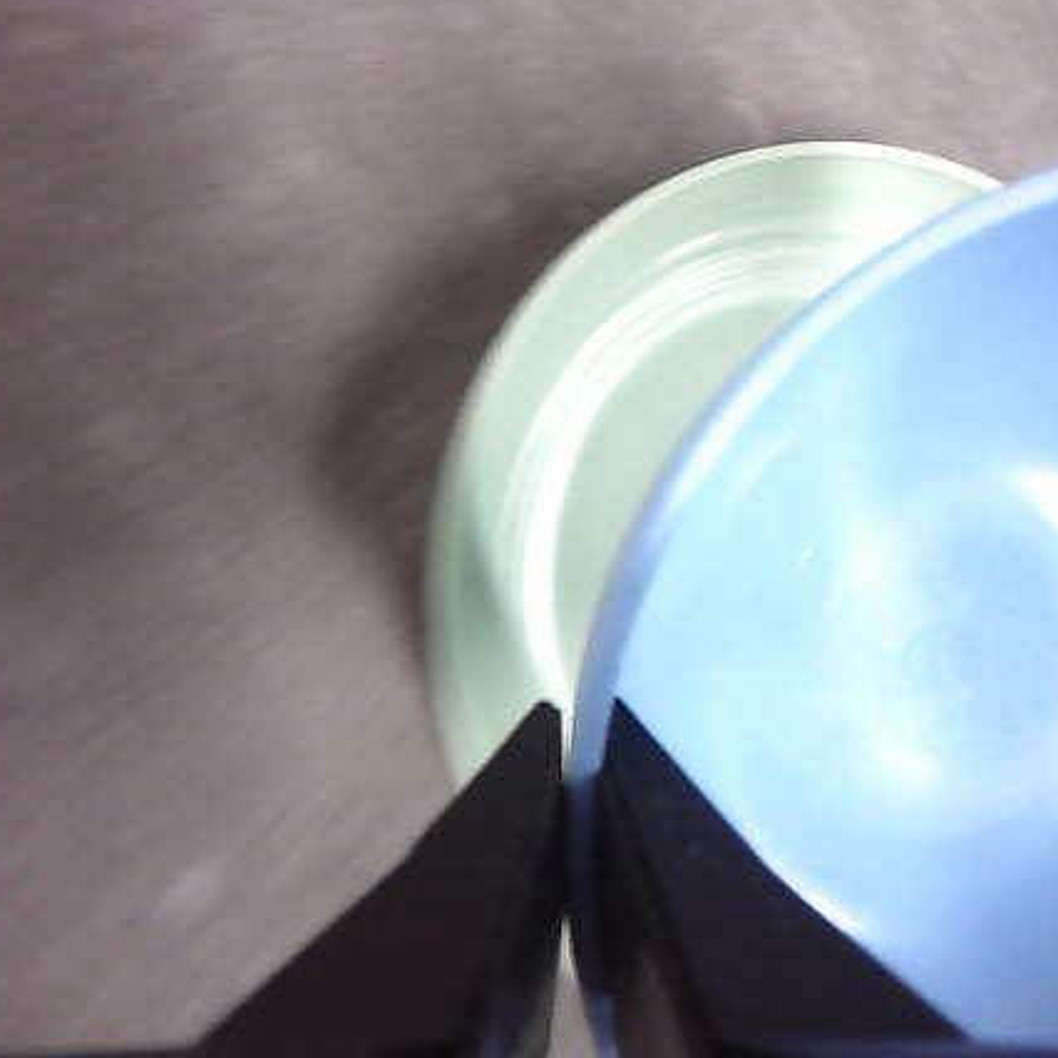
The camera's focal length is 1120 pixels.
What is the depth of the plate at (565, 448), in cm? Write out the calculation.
Real span ≈ 14.6 cm
Opposite edges: (427, 657), (838, 143)
Span in the image = √((838 - 427)² + (657 - 143)²) = 658 px
Distance = focal length × real span / span in the image = 1120 × 14.6 / 658 = 24.9 cm
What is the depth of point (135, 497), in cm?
22.7
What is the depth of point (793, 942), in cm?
7.6
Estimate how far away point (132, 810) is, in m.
0.22
